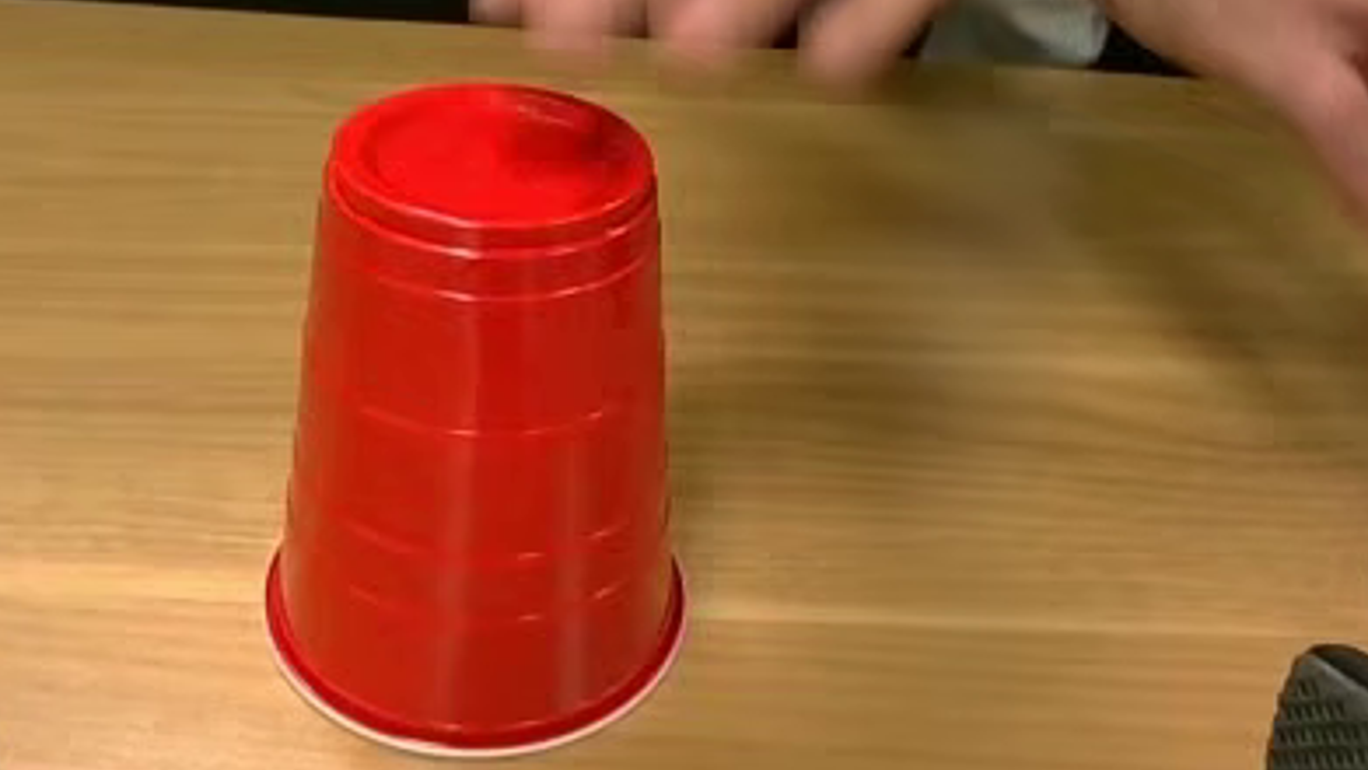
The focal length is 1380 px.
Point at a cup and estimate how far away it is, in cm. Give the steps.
Position in the image: (474, 579)
Opposite edges: (475, 85), (475, 750)
Size in pixels = 750 - 85 = 665 px
Actual size ≈ 13.4 cm
Distance from the camera = focal length * actual size / size in pixels = 1380 * 13.4 / 665 = 27.8 cm
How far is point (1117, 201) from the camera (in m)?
0.52
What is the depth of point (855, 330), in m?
0.42
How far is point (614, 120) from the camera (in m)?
0.27
